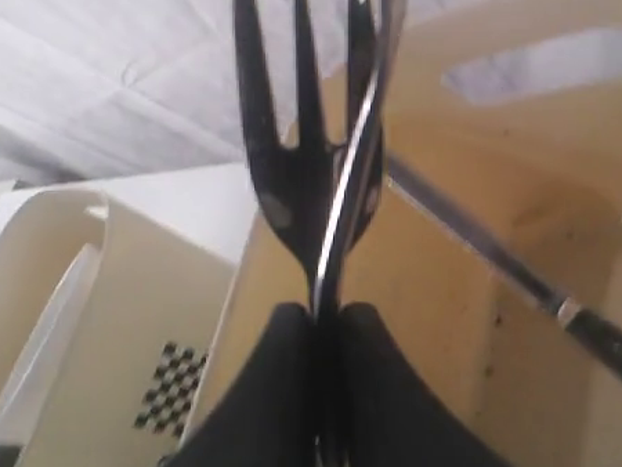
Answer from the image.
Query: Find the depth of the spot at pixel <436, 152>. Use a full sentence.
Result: The z-distance from the camera to the spot at pixel <436, 152> is 0.334 m.
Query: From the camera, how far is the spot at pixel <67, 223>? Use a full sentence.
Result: The z-distance from the camera to the spot at pixel <67, 223> is 0.479 m.
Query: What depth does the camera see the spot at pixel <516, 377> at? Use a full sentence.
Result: The depth at the spot at pixel <516, 377> is 0.338 m.
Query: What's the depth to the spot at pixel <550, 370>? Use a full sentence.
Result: Seen from the camera, the spot at pixel <550, 370> lies at a depth of 0.328 m.
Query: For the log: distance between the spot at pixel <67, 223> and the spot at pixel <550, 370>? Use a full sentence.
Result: The estimated distance from the spot at pixel <550, 370> to the spot at pixel <67, 223> is 0.324 m.
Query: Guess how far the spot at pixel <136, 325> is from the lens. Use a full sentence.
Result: From the lens, the spot at pixel <136, 325> is about 0.384 m away.
